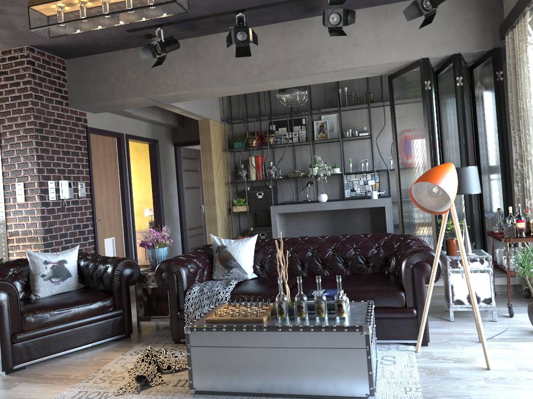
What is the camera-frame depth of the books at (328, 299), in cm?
334.4
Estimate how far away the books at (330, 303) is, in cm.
333.2
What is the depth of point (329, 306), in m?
3.326
